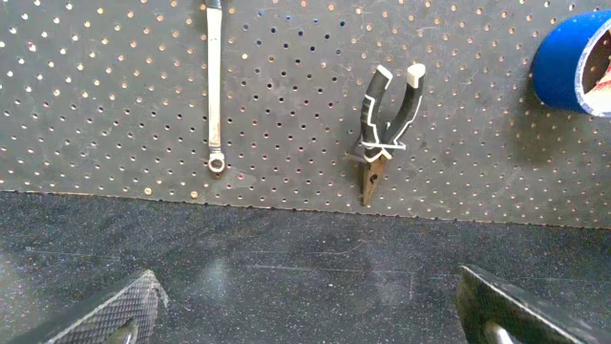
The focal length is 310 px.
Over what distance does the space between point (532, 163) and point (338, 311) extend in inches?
11.45

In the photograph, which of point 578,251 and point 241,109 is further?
point 578,251

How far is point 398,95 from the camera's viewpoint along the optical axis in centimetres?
31.9

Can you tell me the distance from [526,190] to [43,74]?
0.547 metres

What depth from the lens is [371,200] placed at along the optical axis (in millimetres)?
378

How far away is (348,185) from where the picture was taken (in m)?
0.367

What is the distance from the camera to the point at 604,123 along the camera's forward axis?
342 millimetres

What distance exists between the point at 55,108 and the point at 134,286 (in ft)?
1.051

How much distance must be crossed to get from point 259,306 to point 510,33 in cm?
34.5

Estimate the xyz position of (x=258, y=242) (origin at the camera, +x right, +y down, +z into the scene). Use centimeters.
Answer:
(-4.3, 7.3, 32.5)

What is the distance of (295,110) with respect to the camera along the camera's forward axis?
0.324 metres

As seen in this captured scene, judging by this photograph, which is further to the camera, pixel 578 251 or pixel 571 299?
pixel 578 251

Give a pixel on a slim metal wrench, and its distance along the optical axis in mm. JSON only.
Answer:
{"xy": [214, 86], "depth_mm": 305}

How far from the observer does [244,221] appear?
351mm

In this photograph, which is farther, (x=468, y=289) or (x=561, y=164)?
(x=561, y=164)

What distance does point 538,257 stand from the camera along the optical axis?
0.356m

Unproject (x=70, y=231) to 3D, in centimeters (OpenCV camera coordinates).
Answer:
(-22.8, 5.9, 30.6)

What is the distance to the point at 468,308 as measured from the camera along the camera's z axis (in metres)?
0.090
